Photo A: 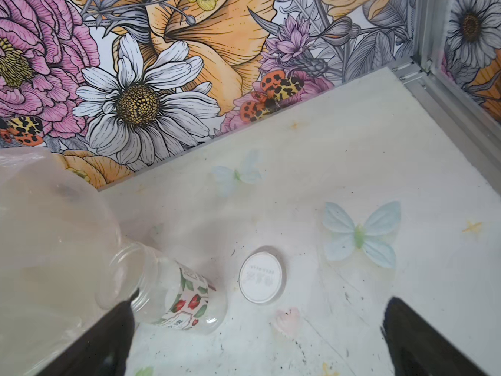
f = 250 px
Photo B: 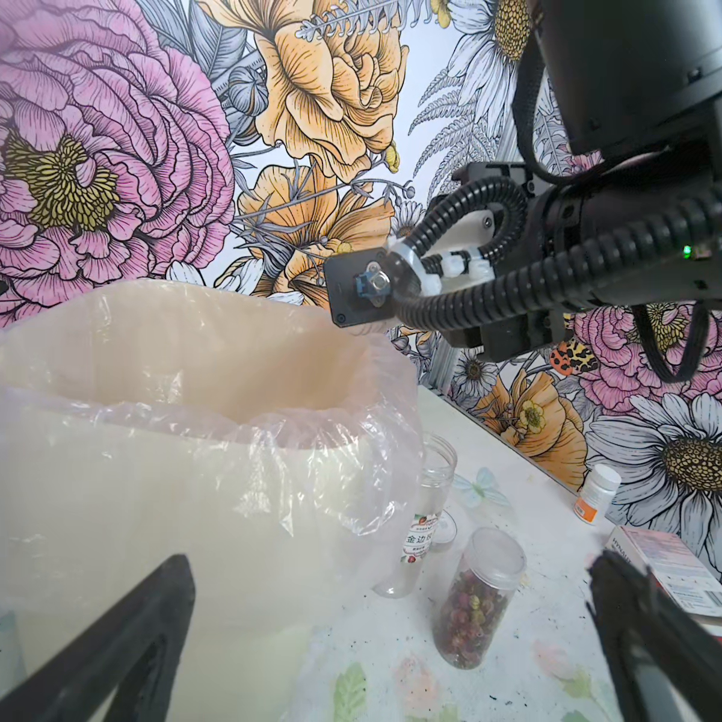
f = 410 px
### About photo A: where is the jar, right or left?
Left

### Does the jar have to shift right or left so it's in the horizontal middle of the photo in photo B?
Left

